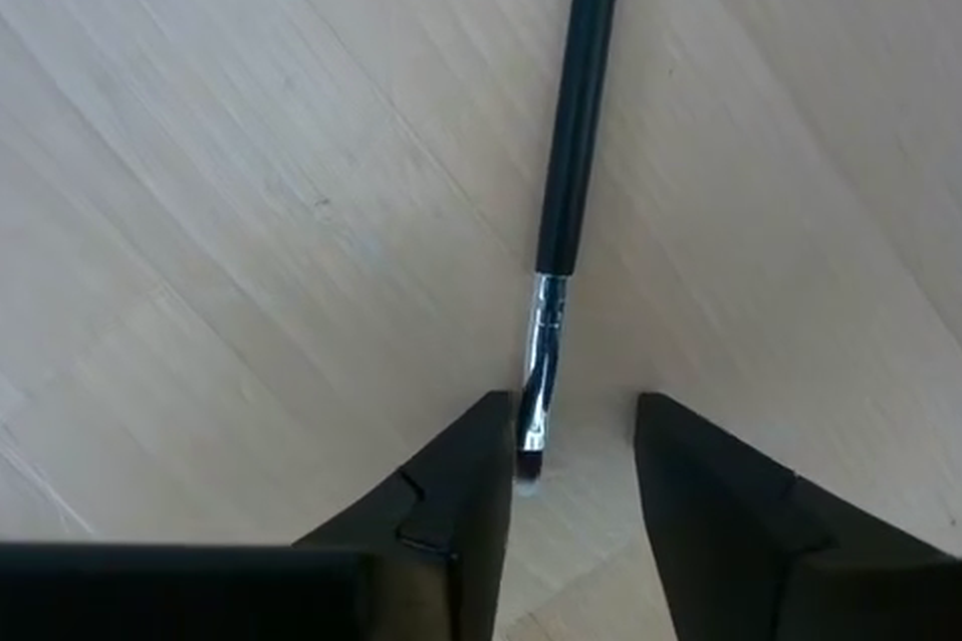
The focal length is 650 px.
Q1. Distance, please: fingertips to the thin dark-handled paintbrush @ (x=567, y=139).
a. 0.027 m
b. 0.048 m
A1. b. 0.048 m

